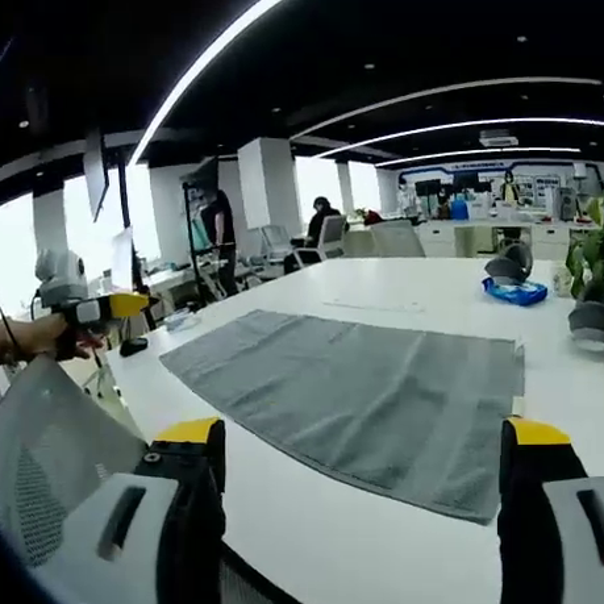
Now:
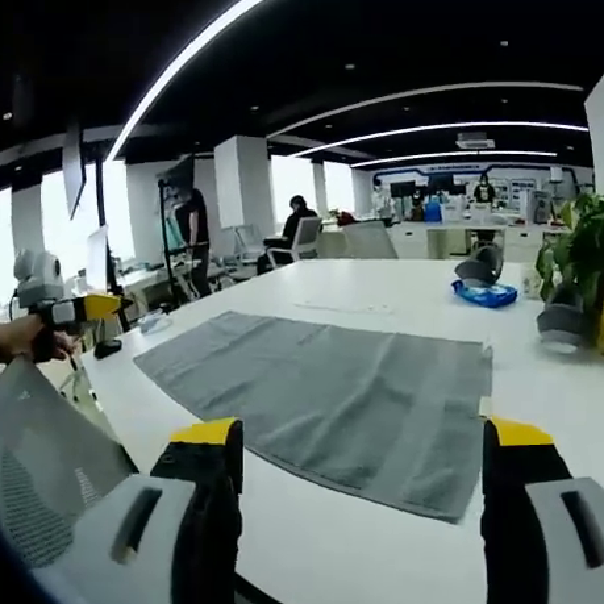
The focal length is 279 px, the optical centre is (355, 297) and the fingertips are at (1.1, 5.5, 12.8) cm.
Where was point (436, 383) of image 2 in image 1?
[468, 382]
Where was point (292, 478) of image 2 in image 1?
[322, 478]
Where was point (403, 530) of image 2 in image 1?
[431, 531]
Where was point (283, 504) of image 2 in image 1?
[312, 504]
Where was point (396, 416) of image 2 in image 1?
[428, 415]
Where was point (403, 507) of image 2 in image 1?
[433, 508]
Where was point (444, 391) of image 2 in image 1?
[476, 390]
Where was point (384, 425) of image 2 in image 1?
[416, 424]
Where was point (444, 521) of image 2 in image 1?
[473, 522]
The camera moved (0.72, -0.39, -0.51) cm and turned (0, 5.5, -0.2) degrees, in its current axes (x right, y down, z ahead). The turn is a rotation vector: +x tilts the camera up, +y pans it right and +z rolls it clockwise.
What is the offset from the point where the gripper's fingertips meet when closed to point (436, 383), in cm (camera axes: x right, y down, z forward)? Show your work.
Same point in image 1: (468, 382)
Lens distortion: too large to triangulate
Estimated depth: about 36.7 cm
Right of the camera: about 11.4 cm
Down from the camera: about 12.1 cm
From the fingertips = (right, down, depth) - fingertips = (11.4, 12.1, 36.7) - (1.1, 5.5, 12.8) = (10.3, 6.6, 23.9) cm
Would closing now pinch that exact spot? no
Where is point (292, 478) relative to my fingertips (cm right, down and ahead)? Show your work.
Same point in image 1: (322, 478)
Lens distortion: too large to triangulate
Estimated depth: about 23.4 cm
Right of the camera: about -6.3 cm
Down from the camera: about 18.3 cm
From the fingertips = (right, down, depth) - fingertips = (-6.3, 18.3, 23.4) - (1.1, 5.5, 12.8) = (-7.4, 12.8, 10.6) cm
Would closing now pinch that exact spot? no
